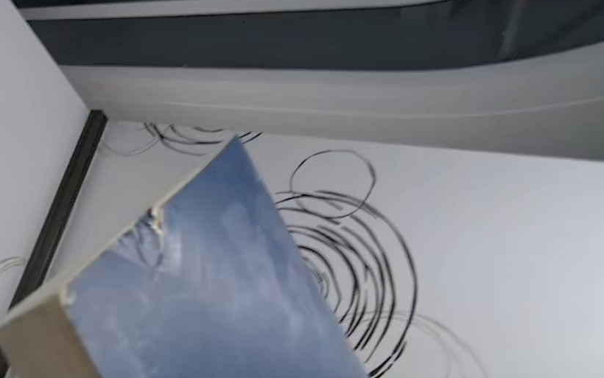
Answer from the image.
1. How far from the spot at pixel <104, 309> is the book located at <215, 366>, in cm?
4.0 cm
2. distance from camera to the spot at pixel <395, 304>, in cm?
72.5 cm
3. Camera distance of the spot at pixel <413, 305>, in cm?
72.2 cm
